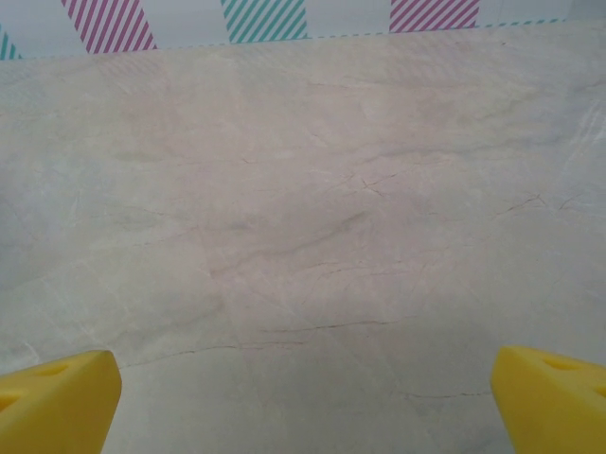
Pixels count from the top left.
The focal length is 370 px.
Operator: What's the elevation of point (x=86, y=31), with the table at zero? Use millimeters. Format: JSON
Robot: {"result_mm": 15}
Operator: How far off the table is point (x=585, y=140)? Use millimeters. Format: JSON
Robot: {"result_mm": 0}
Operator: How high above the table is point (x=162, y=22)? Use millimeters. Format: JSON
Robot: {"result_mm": 18}
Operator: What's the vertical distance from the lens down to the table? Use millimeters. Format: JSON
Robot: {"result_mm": 166}
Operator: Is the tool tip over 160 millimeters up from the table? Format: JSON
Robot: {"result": false}
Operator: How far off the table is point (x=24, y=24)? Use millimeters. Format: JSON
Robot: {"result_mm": 27}
